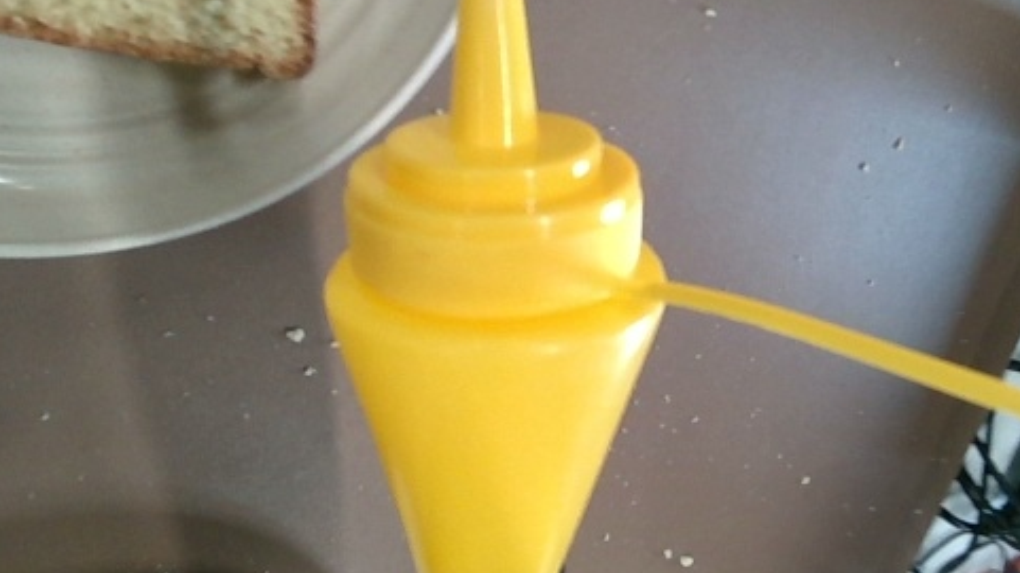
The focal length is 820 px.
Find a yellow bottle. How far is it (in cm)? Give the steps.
Position in the image: (495, 342)
Edges: (353, 376), (626, 295)
Size in the image = sqrt((626 - 353)**2 + (376 - 295)**2) = 285 px
True size ~ 3.6 cm
Depth = focal length * true size / size in the image = 820 * 3.6 / 285 = 10.4 cm
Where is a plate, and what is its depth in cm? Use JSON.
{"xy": [22, 147], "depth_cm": 17.7}
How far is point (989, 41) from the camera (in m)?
0.335
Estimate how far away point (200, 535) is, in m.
0.264
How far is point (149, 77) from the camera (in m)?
0.188
